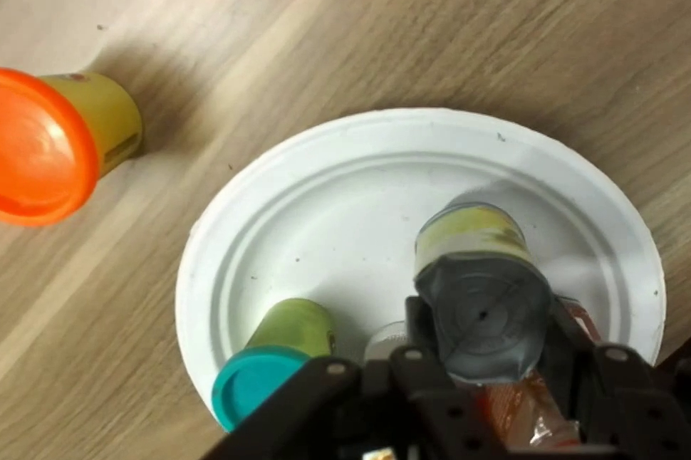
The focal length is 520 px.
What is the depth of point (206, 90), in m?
0.210
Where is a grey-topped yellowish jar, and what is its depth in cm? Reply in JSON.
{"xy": [486, 299], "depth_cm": 15.8}
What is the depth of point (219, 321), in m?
0.244
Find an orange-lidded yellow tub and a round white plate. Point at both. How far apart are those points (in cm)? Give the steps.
Orange-lidded yellow tub: at (39, 145), depth ≈ 17.0 cm
Round white plate: at (345, 228), depth ≈ 23.3 cm
Difference across the image ≈ 9.7 cm
Depth difference = 23.3 - 17.0 = 6.3 cm
Straight-line distance = √(difference across the image² + depth difference²) = √(9.7² + 6.3²) = 11.6 cm
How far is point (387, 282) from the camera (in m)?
0.244
